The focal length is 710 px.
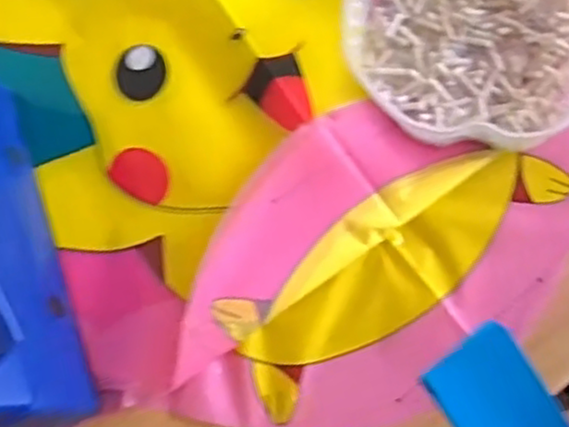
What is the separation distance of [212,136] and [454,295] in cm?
16.5

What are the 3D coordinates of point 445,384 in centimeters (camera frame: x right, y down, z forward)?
(7.0, 7.4, 31.3)

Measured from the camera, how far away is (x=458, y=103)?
0.39 meters

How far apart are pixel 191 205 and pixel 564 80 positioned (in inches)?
8.89

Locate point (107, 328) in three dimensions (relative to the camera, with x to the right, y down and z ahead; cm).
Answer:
(-9.3, 6.1, 41.2)

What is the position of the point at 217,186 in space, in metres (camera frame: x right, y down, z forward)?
(-0.037, -0.016, 0.413)

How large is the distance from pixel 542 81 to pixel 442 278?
0.13 meters

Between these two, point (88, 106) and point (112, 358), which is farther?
point (88, 106)

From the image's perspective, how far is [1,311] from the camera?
35.5 cm

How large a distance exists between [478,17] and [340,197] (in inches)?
5.44

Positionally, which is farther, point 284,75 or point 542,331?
point 284,75

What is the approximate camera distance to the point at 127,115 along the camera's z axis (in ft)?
1.44

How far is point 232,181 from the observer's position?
41.1 centimetres

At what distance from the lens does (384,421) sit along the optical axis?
379 millimetres

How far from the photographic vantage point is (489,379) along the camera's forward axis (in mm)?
310

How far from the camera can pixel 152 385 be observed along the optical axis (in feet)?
1.31

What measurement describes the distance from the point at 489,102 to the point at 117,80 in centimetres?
22.5

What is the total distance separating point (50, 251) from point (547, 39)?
30.7 centimetres

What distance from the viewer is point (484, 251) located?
391 mm

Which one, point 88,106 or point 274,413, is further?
point 88,106

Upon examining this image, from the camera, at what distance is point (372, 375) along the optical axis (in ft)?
1.26
